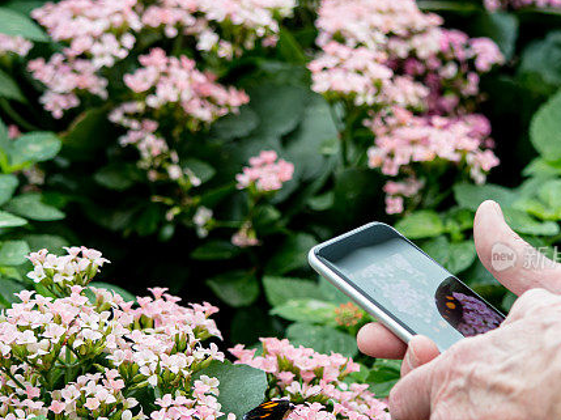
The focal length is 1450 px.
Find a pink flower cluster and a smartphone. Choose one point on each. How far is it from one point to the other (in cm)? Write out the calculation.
Pink flower cluster: at (404, 84), depth ≈ 109.2 cm
Smartphone: at (402, 287), depth ≈ 78.4 cm
Offset across the image ≈ 14.7 cm
Depth offset = 109.2 - 78.4 = 30.8 cm
Distance = sqrt(offset across the image^2 + depth offset^2) = sqrt(14.7^2 + 30.8^2) = 34.1 cm
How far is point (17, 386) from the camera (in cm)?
72.1
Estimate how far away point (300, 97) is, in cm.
114.5
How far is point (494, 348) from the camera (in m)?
0.677
